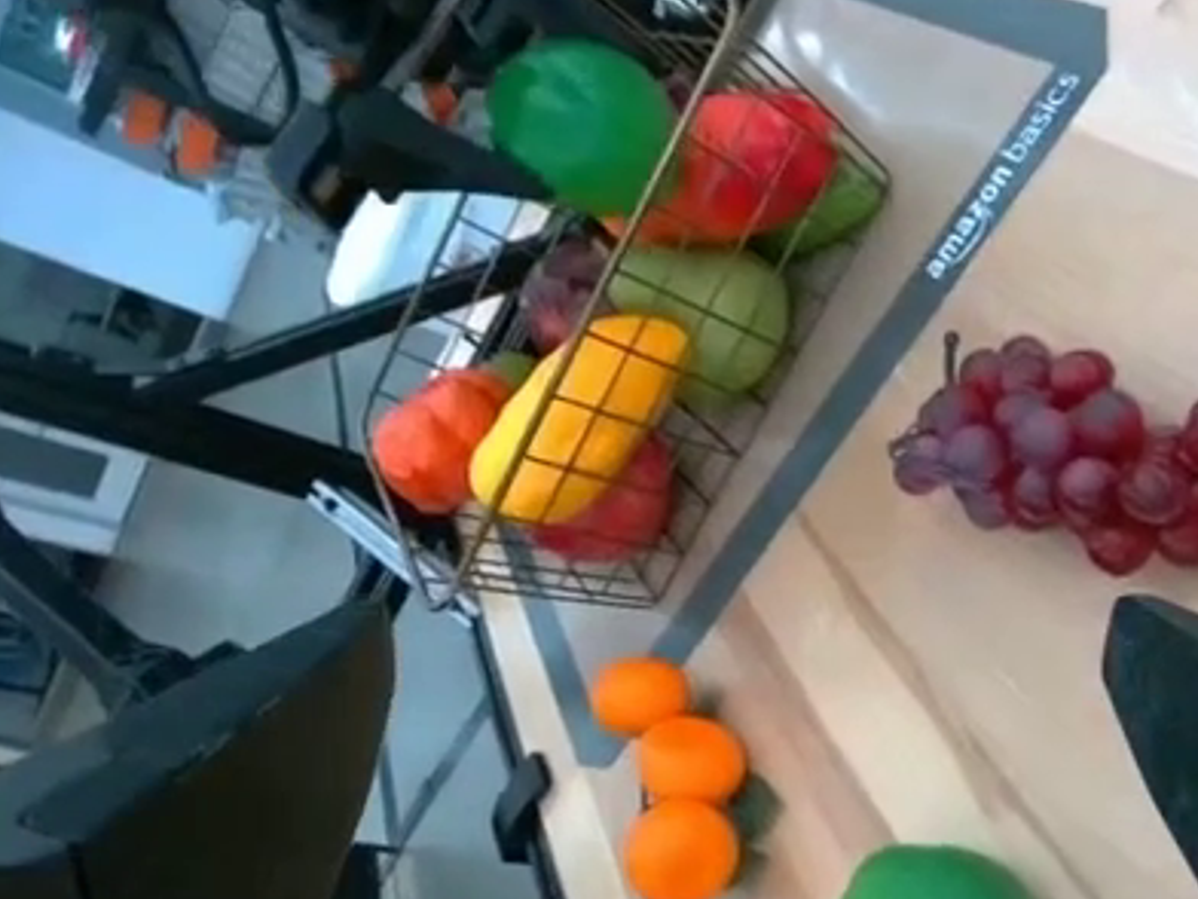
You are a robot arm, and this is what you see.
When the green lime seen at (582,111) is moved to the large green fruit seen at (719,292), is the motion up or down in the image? down
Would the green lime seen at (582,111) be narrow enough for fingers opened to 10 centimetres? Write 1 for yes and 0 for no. 1
